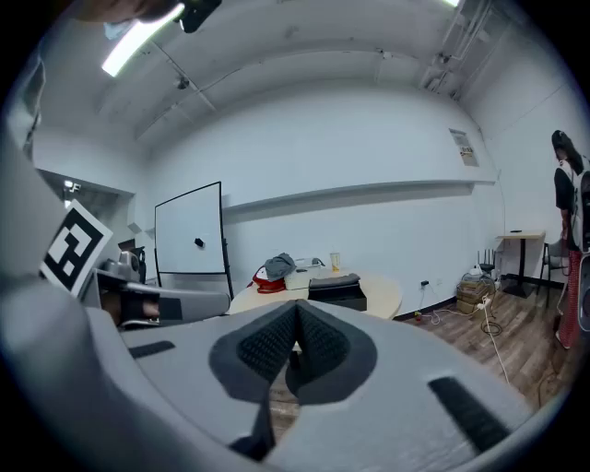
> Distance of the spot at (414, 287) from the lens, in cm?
115 centimetres.
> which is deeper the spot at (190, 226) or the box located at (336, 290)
The spot at (190, 226).
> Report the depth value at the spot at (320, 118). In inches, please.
49 inches.
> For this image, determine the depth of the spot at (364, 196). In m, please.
1.27 metres.
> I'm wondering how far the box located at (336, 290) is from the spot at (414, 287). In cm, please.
122 centimetres.
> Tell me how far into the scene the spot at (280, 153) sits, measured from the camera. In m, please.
1.29 metres.
